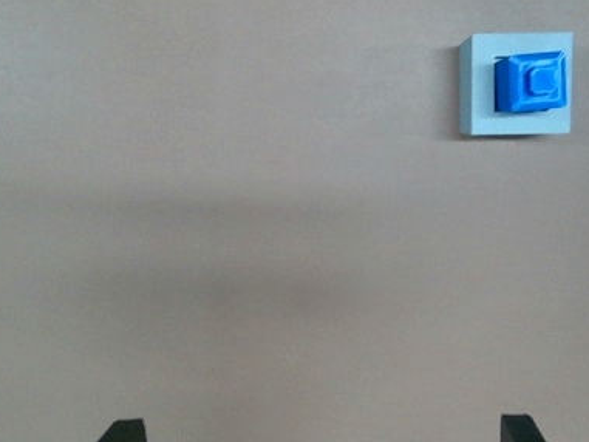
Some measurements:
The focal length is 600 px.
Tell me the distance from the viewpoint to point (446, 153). 0.607 metres.
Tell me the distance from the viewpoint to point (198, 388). 0.681 metres.
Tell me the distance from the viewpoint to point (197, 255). 0.659 metres.
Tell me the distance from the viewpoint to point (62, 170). 0.663 metres.
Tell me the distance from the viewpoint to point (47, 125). 0.658 metres.
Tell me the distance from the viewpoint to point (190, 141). 0.641 metres.
